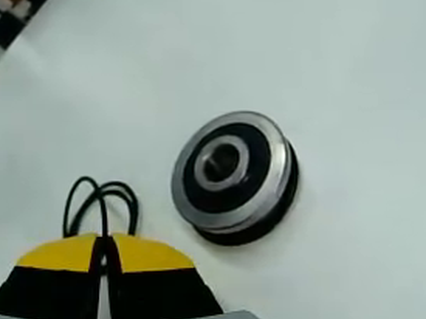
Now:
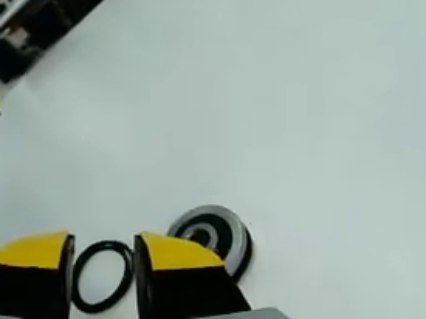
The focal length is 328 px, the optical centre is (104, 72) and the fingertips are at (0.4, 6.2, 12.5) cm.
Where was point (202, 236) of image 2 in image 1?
[226, 154]
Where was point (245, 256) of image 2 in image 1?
[291, 180]
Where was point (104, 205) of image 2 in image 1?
[109, 156]
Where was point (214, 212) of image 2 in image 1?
[243, 121]
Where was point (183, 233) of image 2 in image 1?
[200, 152]
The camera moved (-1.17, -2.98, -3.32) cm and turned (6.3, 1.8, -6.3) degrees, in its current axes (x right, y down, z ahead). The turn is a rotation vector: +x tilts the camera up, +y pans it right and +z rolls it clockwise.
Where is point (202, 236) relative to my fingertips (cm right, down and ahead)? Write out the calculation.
In image 1: (226, 154)
Lens distortion: too large to triangulate
Depth ≈ 13.1 cm
Right of the camera ≈ 4.4 cm
Down from the camera ≈ 7.4 cm
Offset = (right, down, depth) - fingertips = (4.4, 7.4, 13.1) - (0.4, 6.2, 12.5) = (4.0, 1.2, 0.6) cm
Is that point where the fingertips would close? maybe
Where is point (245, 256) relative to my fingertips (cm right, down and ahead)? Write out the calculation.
In image 1: (291, 180)
Lens distortion: too large to triangulate
Depth ≈ 12.3 cm
Right of the camera ≈ 6.5 cm
Down from the camera ≈ 8.4 cm
Offset = (right, down, depth) - fingertips = (6.5, 8.4, 12.3) - (0.4, 6.2, 12.5) = (6.1, 2.2, -0.2) cm
Is that point where the fingertips would close? no
